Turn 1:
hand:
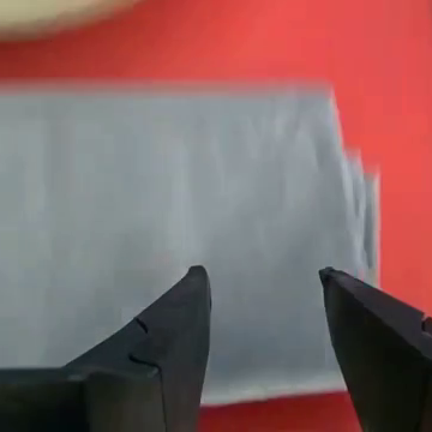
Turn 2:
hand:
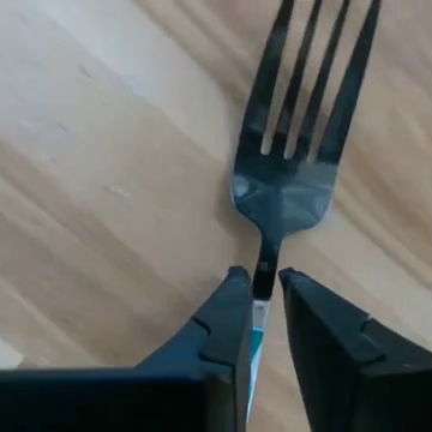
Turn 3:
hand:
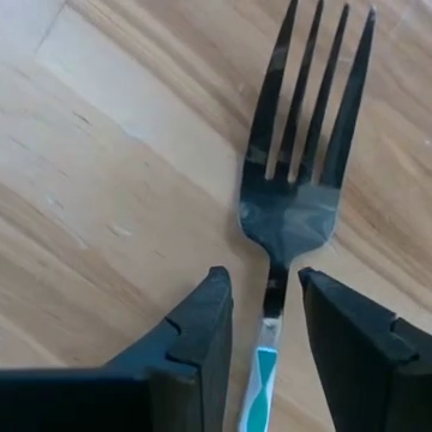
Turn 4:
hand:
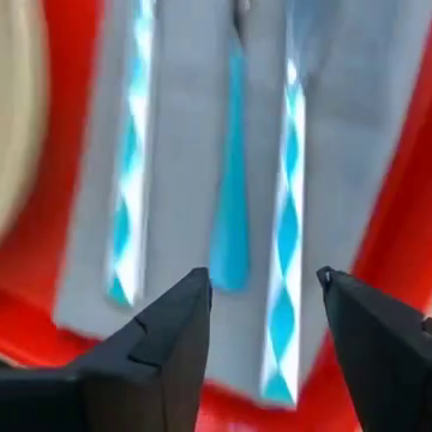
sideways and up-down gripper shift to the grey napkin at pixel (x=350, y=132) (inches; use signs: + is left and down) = -1.2, -1.4
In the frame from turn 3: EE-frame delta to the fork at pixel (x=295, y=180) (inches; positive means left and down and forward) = -0.2, -1.1, 0.2
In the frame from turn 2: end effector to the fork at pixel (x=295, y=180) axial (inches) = 0.2
